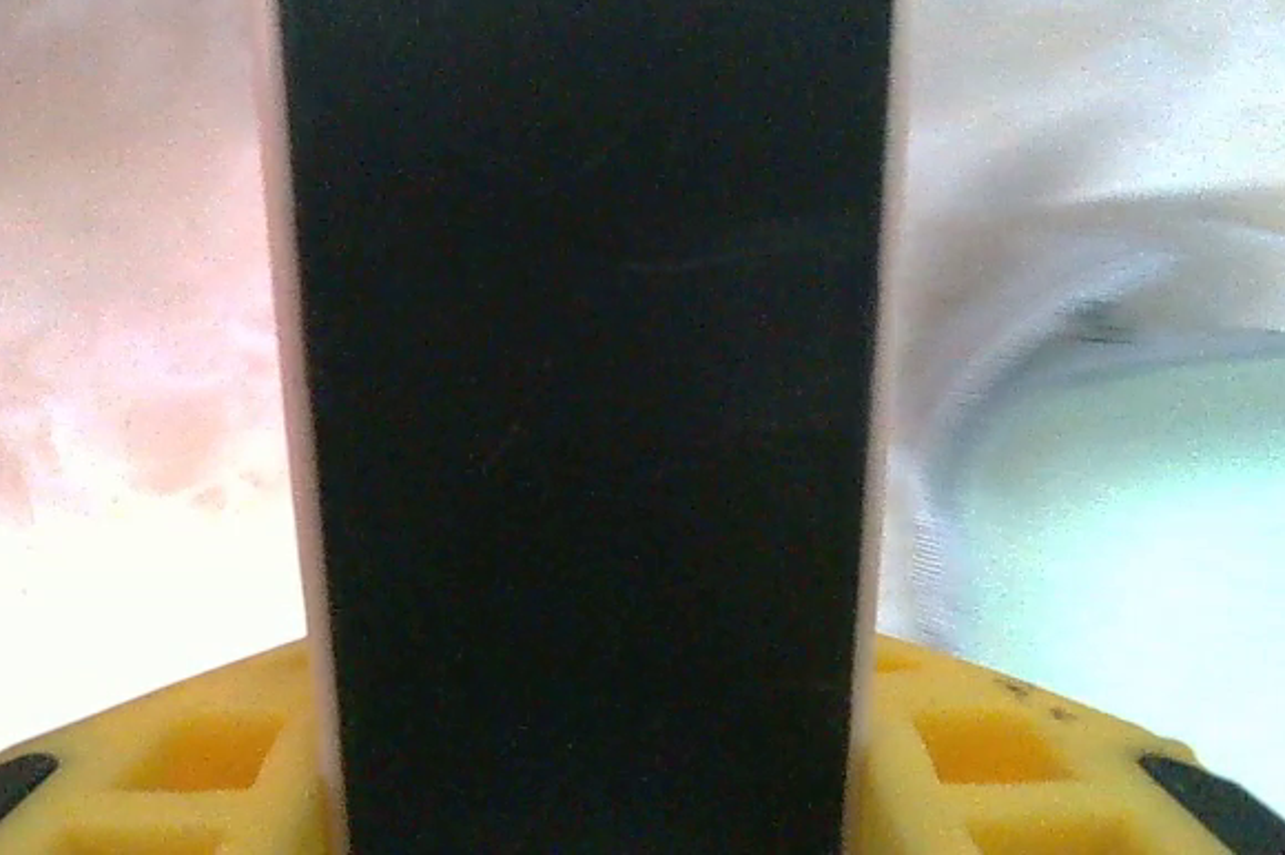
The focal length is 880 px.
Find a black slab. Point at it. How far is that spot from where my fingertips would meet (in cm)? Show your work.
Where the fingertips would meet: pixel (600, 662), depth ≈ 9.3 cm
Black slab: pixel (581, 344), depth ≈ 5.9 cm
Forward = object depth - fingertip depth = 5.9 - 9.3 = -3.4 cm
Right of the fingertips ≈ -0.1 cm
Down from the fingertips ≈ -3.5 cm
Straight-line distance = sqrt(forward^2 + right^2 + down^2) = sqrt((-3.4)^2 + (-0.1)^2 + (-3.5)^2) = 4.9 cm
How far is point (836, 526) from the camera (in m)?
0.061
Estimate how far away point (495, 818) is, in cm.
6.3
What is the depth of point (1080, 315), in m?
0.166
